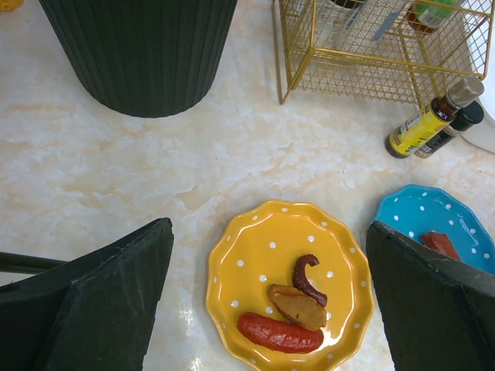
Measured from the fingertips, the yellow plate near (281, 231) is 0.260 m away.
The side of the gripper that the black ribbed bin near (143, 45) is on is the left.
Straight-line range from the fingertips to the yellow-capped sauce bottle: 0.380 m.
